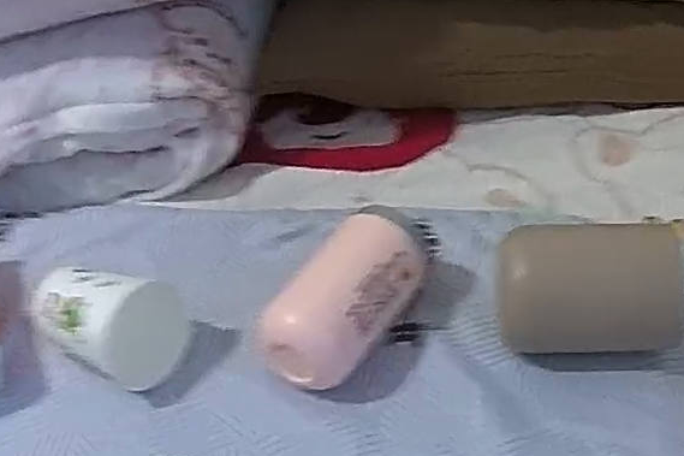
### To widen the gap between the pink cup at column 345, row 317 and the taupe cup at column 592, row 289 by moving only the taupe cup at column 592, row 289, should it be shoved left or right in the image?
a) left b) right
b

### For someone facing the camera, would it be right to tell them the taupe cup at column 592, row 289 is on their right compared to the pink cup at column 345, row 317?
a) no b) yes
a

